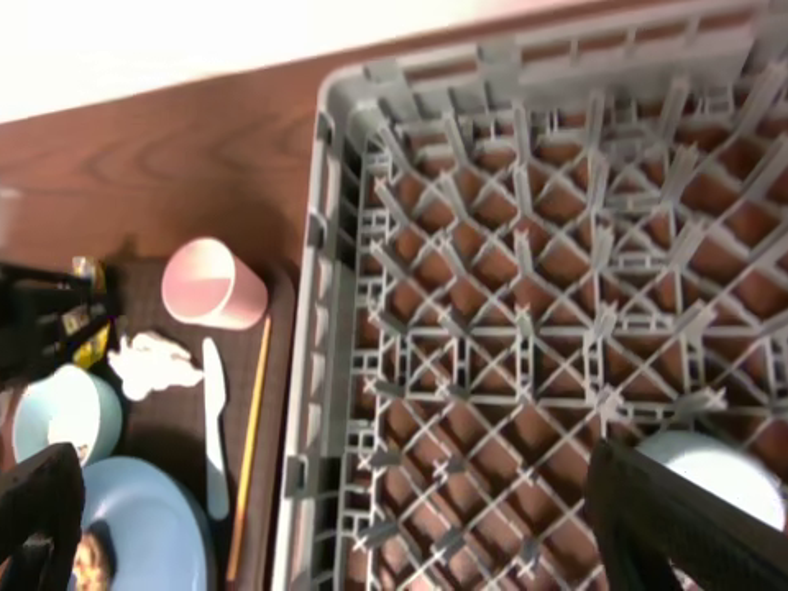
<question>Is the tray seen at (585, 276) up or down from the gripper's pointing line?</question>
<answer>down</answer>
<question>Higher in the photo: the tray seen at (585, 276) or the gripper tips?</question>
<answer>the tray seen at (585, 276)</answer>
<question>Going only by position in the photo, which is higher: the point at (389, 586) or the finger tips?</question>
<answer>the finger tips</answer>
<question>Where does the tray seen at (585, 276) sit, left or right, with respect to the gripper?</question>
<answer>right</answer>
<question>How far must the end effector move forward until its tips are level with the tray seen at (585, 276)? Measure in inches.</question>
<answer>12 inches</answer>
